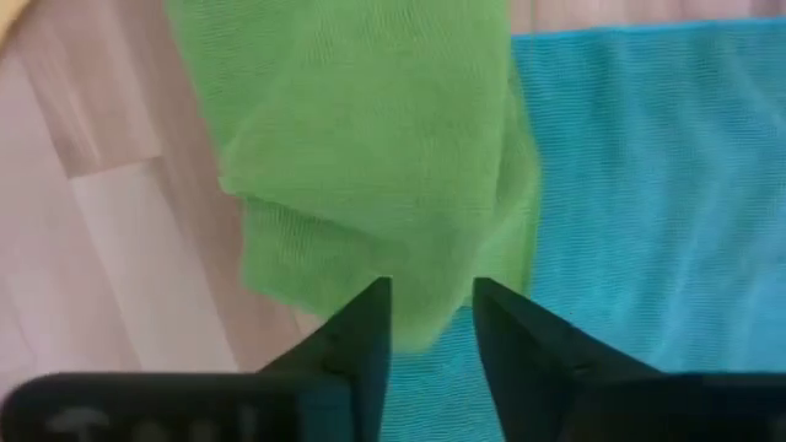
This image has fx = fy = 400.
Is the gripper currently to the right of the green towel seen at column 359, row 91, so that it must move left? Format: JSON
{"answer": true}
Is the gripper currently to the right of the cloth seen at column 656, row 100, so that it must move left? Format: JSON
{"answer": false}
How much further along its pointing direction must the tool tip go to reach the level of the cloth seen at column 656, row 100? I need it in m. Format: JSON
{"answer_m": 0.121}
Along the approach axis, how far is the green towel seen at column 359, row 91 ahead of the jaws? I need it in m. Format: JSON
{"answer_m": 0.083}
